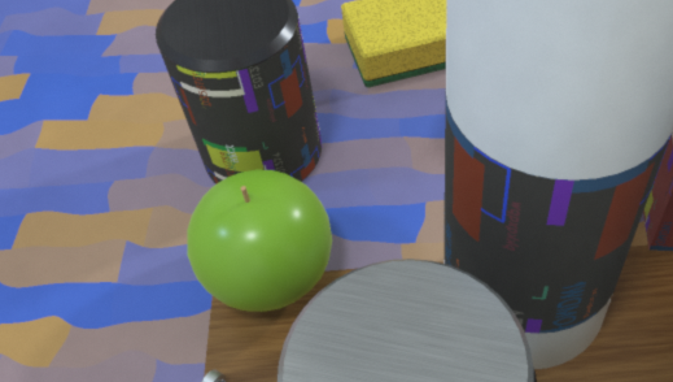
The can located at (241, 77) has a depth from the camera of 38.0 cm.
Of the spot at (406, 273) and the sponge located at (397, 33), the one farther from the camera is the sponge located at (397, 33).
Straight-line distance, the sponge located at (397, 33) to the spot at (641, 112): 28.5 cm.
